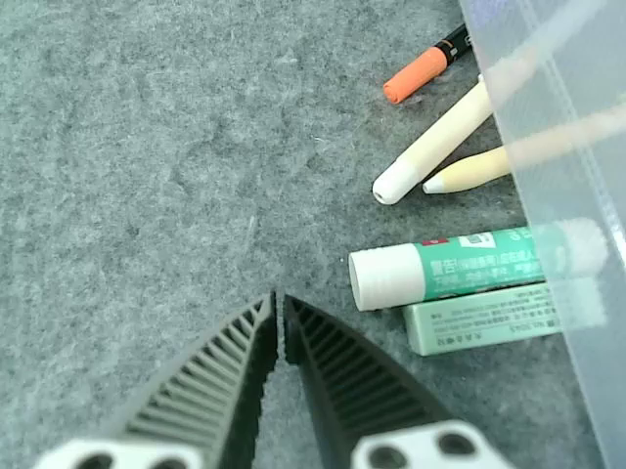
[request] Hey, which is nearer the camera, point (353, 351) or point (70, 213)?
[A] point (353, 351) [B] point (70, 213)
[reply] A
[request] Based on this photo, what's the distance between point (180, 60) and point (70, 213)?
[A] 0.040 m [B] 0.140 m [C] 0.075 m [D] 0.022 m
[reply] C
[request] What's the depth of point (368, 21) in this frame?
[A] 0.040 m [B] 0.086 m [C] 0.186 m [D] 0.019 m
[reply] C
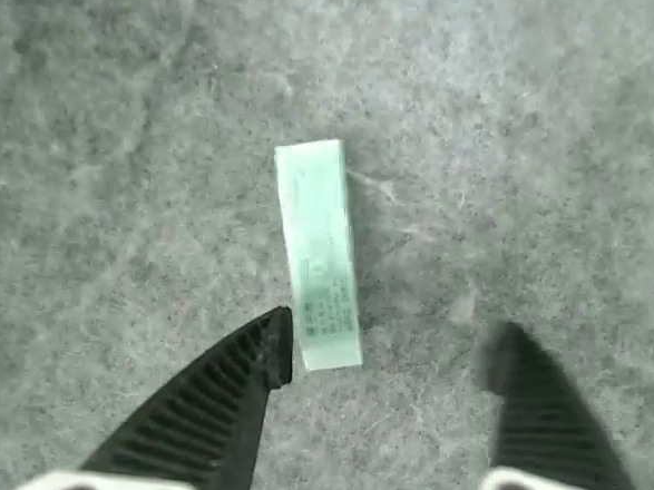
[request] Based on this photo, what's the distance between point (12, 0) and point (511, 101)?
[A] 0.133 m [B] 0.088 m [C] 0.058 m
[reply] A
[request] What's the depth of point (369, 243) in this frame?
[A] 1.140 m [B] 0.283 m [C] 0.568 m [D] 0.141 m
[reply] D
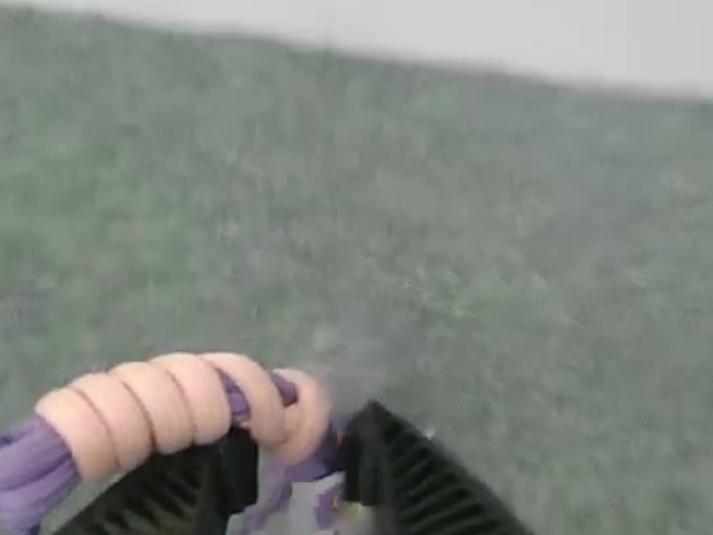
[request] Based on this photo, what's the distance between point (501, 314) and point (425, 113)?
[A] 0.215 m [B] 0.059 m [C] 0.139 m [D] 0.091 m
[reply] C
[request] What's the depth of point (501, 314) in this frame?
[A] 0.734 m [B] 0.159 m [C] 0.342 m
[reply] C
